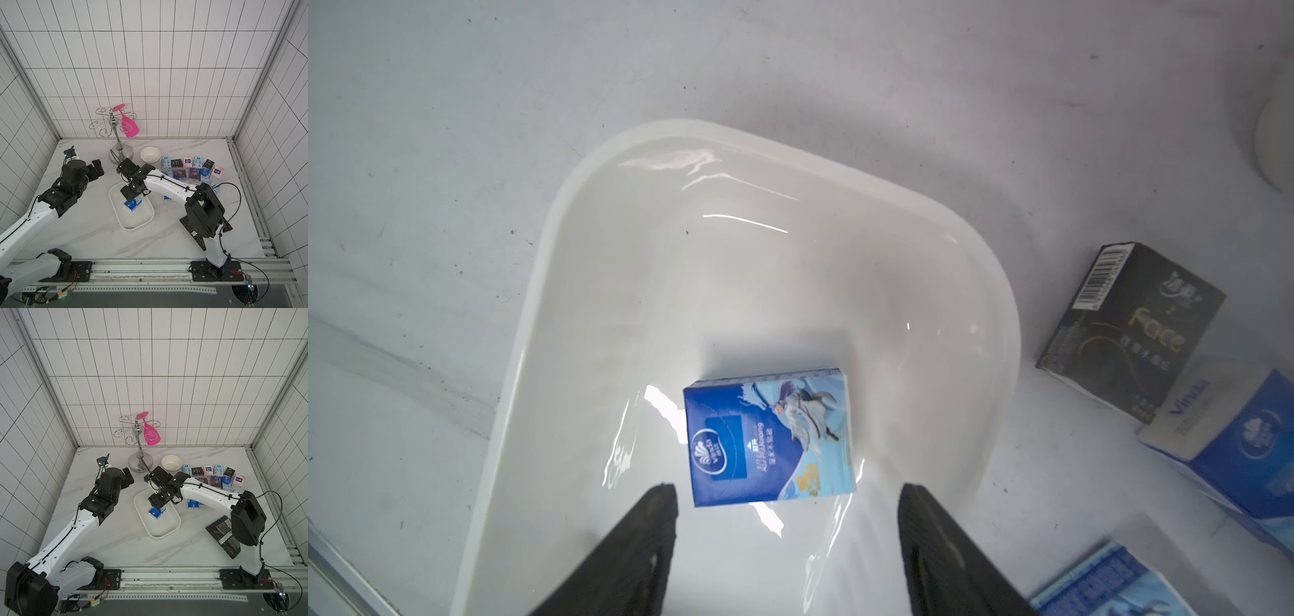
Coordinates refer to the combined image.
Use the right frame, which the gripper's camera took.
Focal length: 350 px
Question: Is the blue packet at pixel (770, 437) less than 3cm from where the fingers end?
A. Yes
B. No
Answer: B

